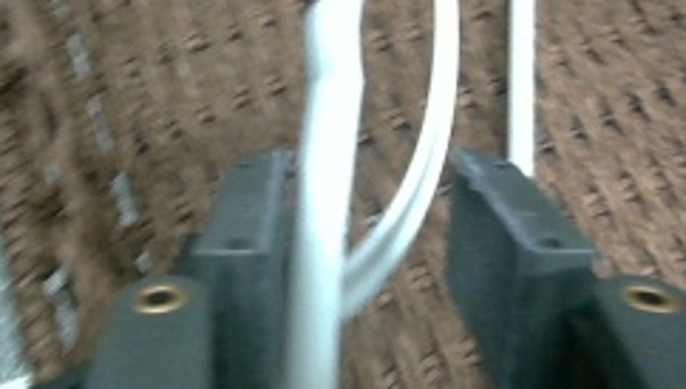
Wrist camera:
depth of the point at (202,344)
Measure in mm. Number only. 62
Now find how far the point at (188,97) is from the point at (162,259). Measure in mm. Number only. 52
Would you say the point at (386,288) lies more than 76 mm from where the camera is? Yes.
Does the point at (188,97) sit beyond the 300 mm mark from the camera? No.
The point at (386,288) to the point at (202,344), how far (mm)? Number only. 125
How far from the camera would you say the point at (162,259) is (mm)? Number only. 181
Is it the point at (576,1) or the point at (140,222) that's closer to the camera? point at (140,222)
Range to the point at (52,362) (mm)? Number only. 122
